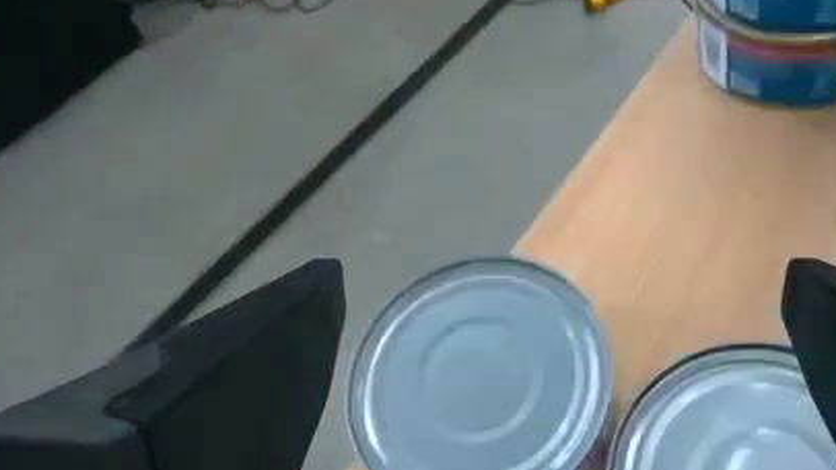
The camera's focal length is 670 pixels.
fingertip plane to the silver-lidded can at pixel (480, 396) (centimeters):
6.3
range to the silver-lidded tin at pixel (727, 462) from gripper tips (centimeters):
9.5
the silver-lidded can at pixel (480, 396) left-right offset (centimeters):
1.8 left
